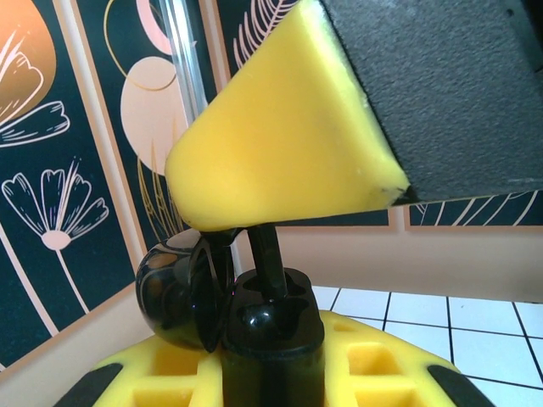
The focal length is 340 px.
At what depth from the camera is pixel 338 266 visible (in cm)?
77.4

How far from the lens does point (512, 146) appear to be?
0.052 m

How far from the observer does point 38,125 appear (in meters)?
0.488

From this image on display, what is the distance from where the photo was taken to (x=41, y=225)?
0.488 meters

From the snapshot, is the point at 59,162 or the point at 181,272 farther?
the point at 59,162

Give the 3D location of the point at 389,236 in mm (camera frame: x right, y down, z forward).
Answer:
(252, 65, 704)

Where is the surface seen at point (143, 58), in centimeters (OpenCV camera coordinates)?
(-25.4, -29.7, 67.1)

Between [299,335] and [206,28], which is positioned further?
[206,28]

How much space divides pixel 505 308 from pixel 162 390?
668 mm

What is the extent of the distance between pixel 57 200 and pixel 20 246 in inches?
3.26

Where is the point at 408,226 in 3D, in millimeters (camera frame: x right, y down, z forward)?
(283, 44, 683)

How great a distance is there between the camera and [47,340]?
490mm

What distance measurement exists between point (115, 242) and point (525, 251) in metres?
0.745

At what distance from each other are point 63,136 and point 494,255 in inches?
30.86

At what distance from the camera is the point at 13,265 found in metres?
0.455

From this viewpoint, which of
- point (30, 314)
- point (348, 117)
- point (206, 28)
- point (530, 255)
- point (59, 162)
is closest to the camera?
point (348, 117)

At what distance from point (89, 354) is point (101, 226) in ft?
0.689

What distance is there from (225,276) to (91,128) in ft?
1.911

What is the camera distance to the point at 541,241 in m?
0.591

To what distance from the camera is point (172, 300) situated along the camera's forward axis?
6.1 centimetres

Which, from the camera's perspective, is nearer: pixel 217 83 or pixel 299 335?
pixel 299 335

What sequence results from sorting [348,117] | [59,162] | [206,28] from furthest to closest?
[206,28], [59,162], [348,117]

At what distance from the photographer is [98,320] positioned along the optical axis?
1.854ft
